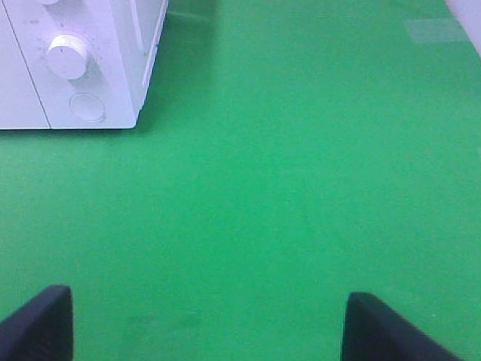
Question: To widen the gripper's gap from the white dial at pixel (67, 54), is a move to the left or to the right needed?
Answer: Right

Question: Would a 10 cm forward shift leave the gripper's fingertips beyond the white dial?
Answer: No

